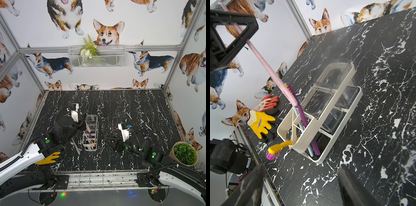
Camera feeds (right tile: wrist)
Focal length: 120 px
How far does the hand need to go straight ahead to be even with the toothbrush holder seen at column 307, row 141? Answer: about 11.5 centimeters
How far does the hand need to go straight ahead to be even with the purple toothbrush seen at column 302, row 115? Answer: about 14.5 centimeters
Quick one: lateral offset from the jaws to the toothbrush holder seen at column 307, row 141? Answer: right 1.2 centimeters
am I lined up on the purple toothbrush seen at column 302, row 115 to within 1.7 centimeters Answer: no
